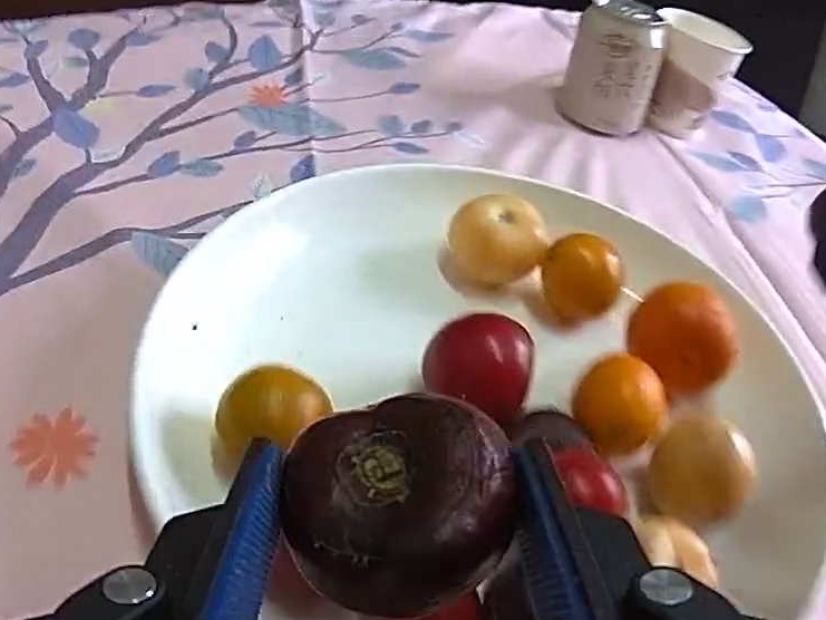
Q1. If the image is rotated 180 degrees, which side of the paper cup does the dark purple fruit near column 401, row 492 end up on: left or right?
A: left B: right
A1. B

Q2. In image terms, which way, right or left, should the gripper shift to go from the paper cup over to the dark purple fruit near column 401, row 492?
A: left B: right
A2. A

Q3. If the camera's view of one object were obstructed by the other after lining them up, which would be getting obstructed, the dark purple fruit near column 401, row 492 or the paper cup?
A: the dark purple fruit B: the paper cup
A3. B

